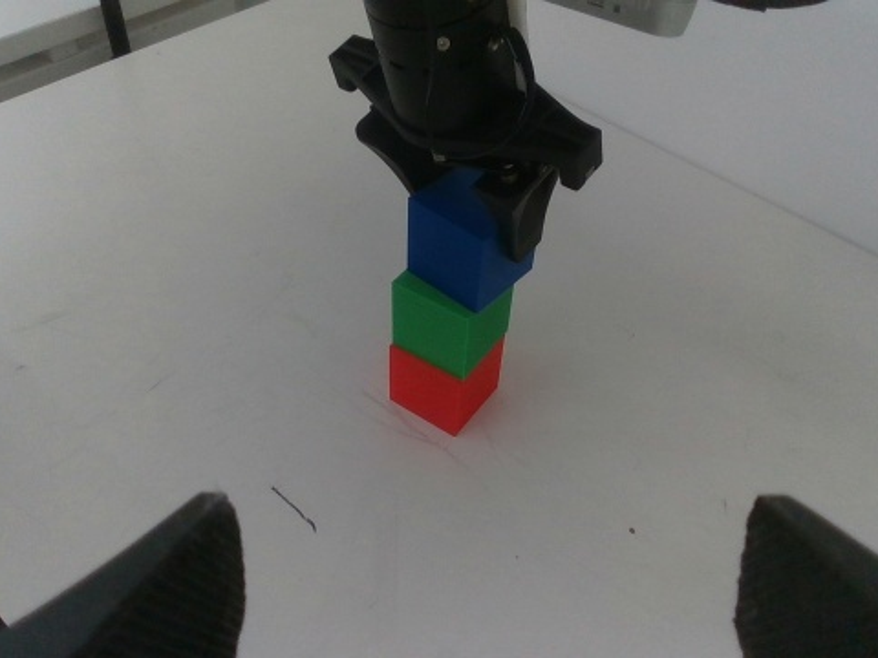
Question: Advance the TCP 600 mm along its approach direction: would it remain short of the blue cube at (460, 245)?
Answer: no

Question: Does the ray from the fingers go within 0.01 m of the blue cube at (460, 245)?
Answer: no

